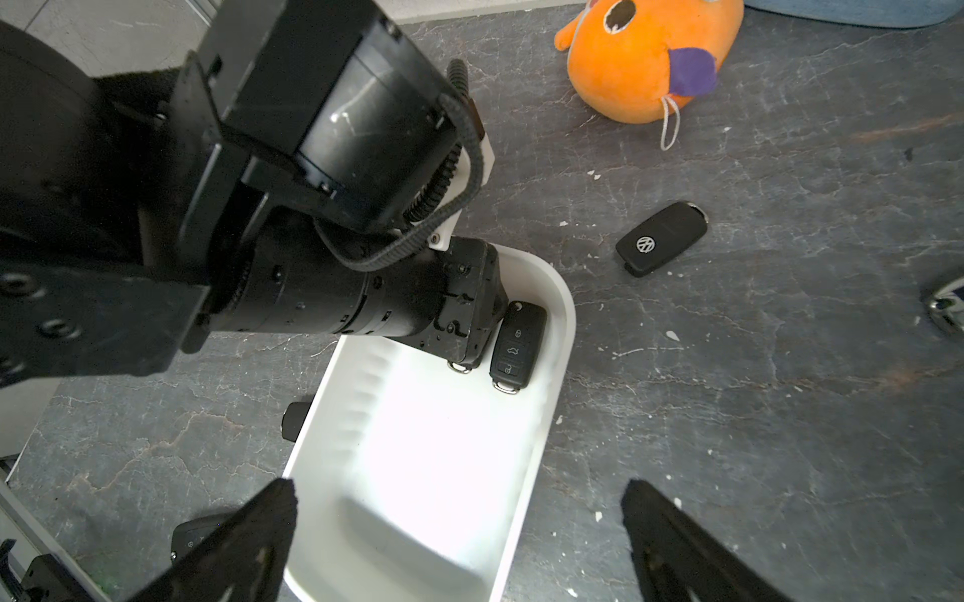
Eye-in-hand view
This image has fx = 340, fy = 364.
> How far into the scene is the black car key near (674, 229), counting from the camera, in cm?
25.9 centimeters
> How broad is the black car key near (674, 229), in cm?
3.5 centimeters
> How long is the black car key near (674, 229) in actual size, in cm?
6.8 centimeters
